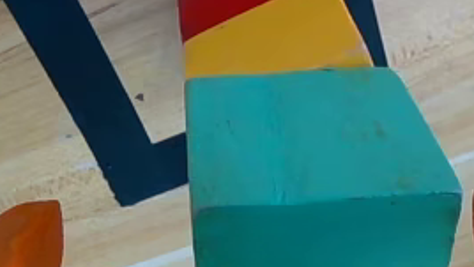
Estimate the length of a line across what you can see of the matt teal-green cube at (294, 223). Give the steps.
True size ~ 4.6 cm
Edge pixels: (193, 230), (459, 212)
Size in pixels = sqrt((459 - 193)**2 + (230 - 212)**2) = 267 px
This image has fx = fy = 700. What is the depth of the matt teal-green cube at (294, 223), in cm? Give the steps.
Depth = focal length * true size / size in pixels = 700 * 4.6 / 267 = 12.1 cm
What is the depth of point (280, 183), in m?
0.121
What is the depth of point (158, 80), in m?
0.221
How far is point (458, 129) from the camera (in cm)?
24.3
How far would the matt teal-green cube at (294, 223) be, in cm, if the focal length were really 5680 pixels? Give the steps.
Depth = focal length * true size / size in pixels = 5680 * 4.6 / 267 = 97.9 cm
